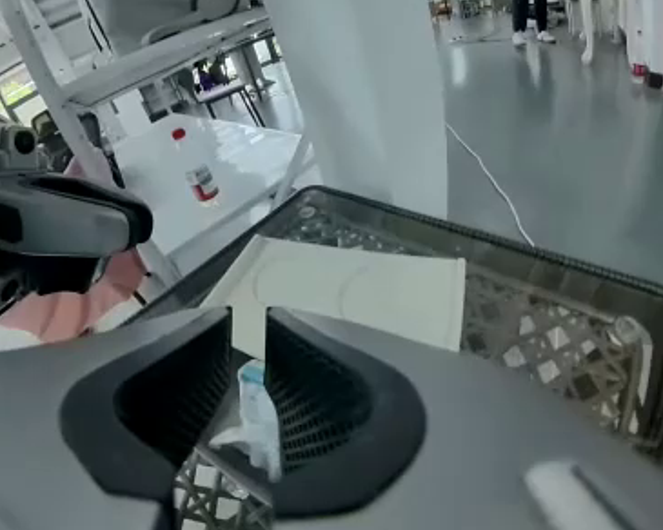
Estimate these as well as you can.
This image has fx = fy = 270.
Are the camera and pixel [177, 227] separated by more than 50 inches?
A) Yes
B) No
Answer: B
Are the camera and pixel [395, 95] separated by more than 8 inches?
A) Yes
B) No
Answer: A
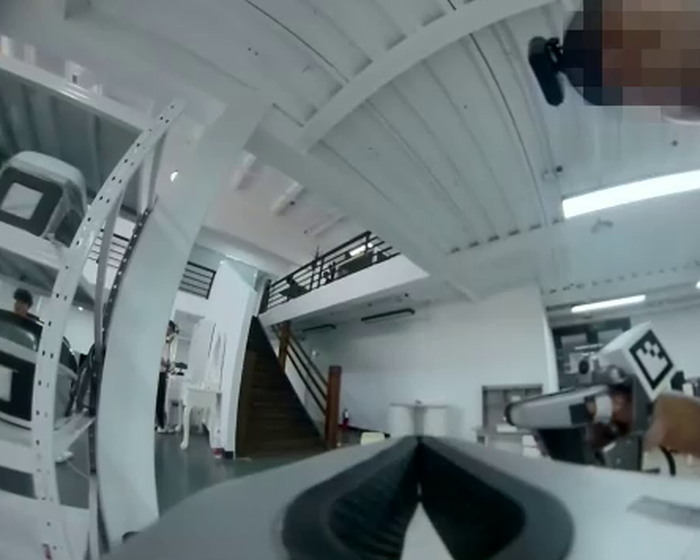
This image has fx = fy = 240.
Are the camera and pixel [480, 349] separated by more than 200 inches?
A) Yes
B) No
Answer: B
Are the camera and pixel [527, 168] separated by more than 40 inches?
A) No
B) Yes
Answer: B
